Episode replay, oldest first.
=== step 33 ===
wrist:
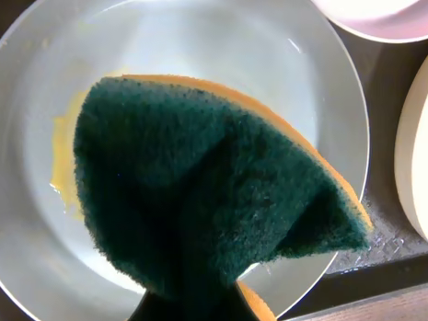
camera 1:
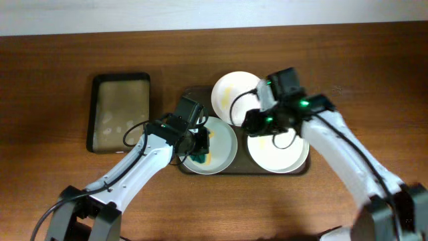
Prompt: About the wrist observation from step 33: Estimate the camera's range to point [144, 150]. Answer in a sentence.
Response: The image puts point [144, 150] at a depth of 2.6 in.

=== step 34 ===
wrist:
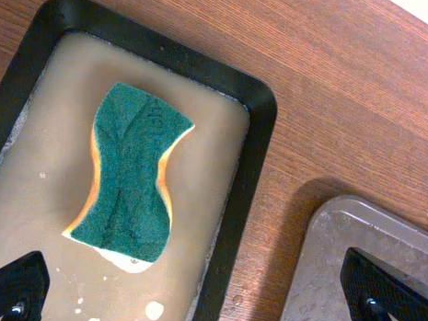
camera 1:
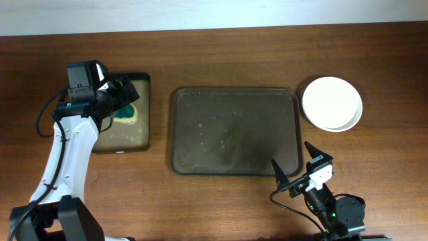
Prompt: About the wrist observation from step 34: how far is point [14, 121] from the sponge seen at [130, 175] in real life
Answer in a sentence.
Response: In the real scene, the sponge seen at [130, 175] and point [14, 121] are separated by 3.7 in, point to point.

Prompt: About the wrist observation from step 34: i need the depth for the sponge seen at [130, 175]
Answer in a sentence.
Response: The z-distance from the camera to the sponge seen at [130, 175] is 8.2 in.

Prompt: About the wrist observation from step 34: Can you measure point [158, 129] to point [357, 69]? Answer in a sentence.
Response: As the crow flies, point [158, 129] to point [357, 69] is 9.6 in.

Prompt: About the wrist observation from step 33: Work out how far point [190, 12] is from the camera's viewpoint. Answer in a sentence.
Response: Point [190, 12] lies at roughly 5.5 in from the camera.

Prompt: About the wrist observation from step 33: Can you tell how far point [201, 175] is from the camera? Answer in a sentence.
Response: The z-distance from the camera to point [201, 175] is 2.7 in.

